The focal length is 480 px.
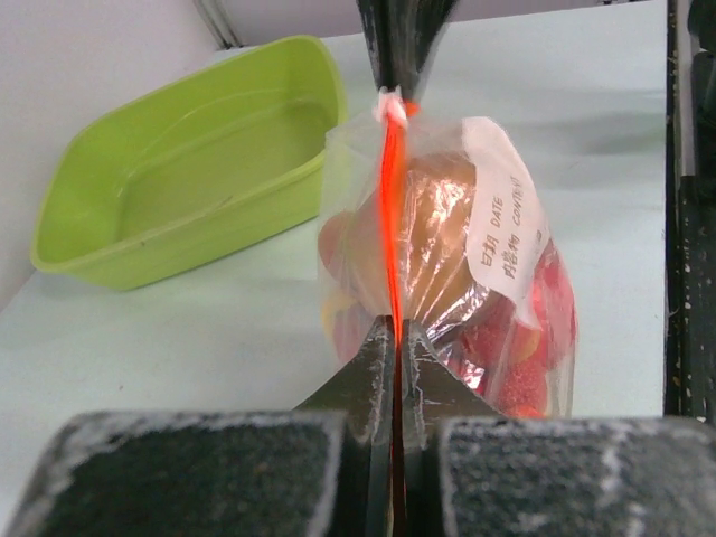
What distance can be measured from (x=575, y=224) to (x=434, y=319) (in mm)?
311

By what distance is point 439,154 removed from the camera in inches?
7.07

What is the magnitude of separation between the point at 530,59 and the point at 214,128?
16.55 inches

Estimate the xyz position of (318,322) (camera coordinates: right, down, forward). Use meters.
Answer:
(-0.034, 0.048, 0.436)

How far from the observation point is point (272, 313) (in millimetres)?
461

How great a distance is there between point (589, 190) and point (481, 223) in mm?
303

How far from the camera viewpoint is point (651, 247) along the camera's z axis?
363mm

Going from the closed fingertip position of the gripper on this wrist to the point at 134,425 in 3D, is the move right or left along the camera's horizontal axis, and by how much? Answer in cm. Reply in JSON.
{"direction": "left", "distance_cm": 2.9}

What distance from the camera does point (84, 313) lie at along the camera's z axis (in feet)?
1.822

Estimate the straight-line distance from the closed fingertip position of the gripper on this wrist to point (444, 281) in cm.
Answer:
2.1

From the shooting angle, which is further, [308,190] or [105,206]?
[105,206]

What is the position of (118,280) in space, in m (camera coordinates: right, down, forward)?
(-0.246, 0.012, 0.522)

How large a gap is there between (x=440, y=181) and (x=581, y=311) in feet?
0.800

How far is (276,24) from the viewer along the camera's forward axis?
860mm

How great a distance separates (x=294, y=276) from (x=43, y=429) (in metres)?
0.271

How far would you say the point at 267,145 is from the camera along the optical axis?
62.5 centimetres

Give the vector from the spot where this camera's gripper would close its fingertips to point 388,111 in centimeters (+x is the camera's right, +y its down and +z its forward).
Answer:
(-0.1, -8.2, 4.4)

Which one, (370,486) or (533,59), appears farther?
(533,59)

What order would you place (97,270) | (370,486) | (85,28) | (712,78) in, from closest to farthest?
1. (370,486)
2. (712,78)
3. (97,270)
4. (85,28)

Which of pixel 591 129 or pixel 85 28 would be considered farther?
pixel 85 28

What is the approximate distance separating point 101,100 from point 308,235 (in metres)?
0.428

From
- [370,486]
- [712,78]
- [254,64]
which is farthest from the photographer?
[254,64]

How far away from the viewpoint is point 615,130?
0.445m

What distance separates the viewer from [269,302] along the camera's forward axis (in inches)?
18.55

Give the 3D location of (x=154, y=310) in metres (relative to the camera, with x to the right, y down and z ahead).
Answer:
(-0.208, 0.043, 0.520)

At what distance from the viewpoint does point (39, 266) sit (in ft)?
1.619

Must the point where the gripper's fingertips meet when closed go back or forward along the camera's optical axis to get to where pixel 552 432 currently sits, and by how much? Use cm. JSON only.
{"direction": "back", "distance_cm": 11.6}
